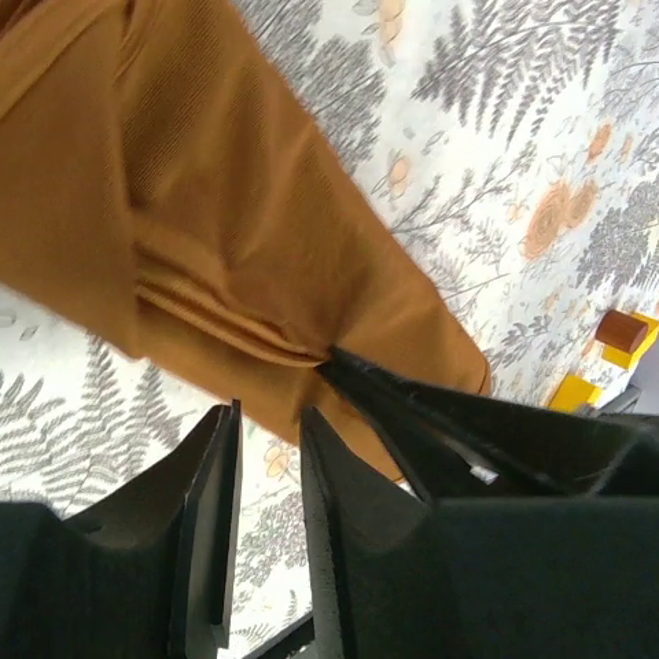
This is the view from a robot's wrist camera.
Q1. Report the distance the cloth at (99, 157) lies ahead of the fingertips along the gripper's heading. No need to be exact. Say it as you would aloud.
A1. four centimetres

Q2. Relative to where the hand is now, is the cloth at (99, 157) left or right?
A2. left

